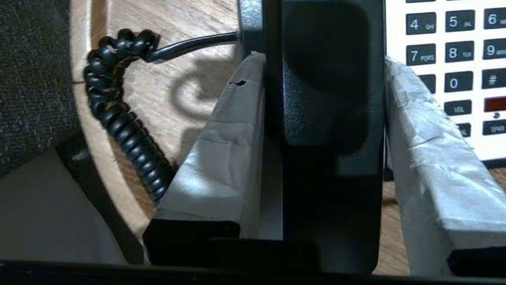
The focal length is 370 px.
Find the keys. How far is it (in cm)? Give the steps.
Position in the image: (459, 19)
Edge pixels: (445, 21), (474, 21)
Size in pixels = 474 − 445 = 29 px
Actual size ≈ 1.5 cm
Depth = focal length × actual size ÷ size in pixels = 370 × 1.5 ÷ 29 = 19.1 cm
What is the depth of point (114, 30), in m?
0.215
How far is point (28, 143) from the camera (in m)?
0.358
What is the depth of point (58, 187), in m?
0.421
